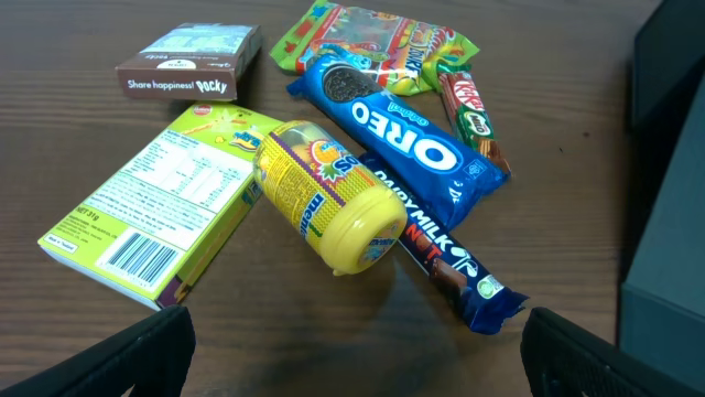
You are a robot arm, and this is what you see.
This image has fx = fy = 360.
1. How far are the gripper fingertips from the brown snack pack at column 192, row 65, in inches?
The brown snack pack at column 192, row 65 is 8.8in away.
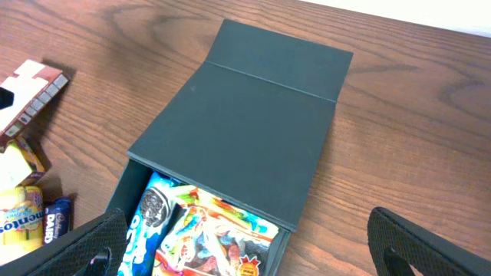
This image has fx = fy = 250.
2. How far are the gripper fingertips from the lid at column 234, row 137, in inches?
The lid at column 234, row 137 is 8.0in away.
